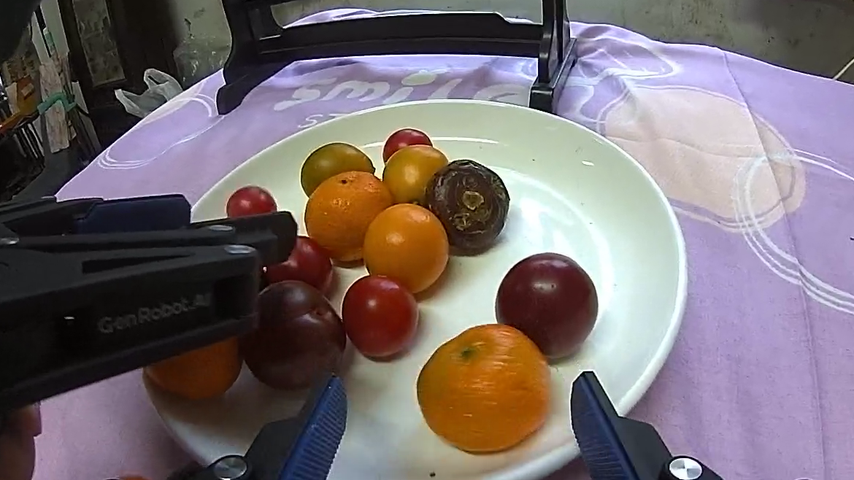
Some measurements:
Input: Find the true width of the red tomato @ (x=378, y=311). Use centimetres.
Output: Approximately 2.9 cm.
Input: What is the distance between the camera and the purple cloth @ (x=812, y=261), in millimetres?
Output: It's about 189 mm away.
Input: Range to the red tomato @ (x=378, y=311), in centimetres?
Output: Approximately 16.4 cm.
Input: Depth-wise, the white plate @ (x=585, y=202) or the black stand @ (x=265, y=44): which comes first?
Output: The white plate is nearer the lens.
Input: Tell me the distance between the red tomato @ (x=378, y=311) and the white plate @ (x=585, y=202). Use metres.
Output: My estimate is 0.126 m.
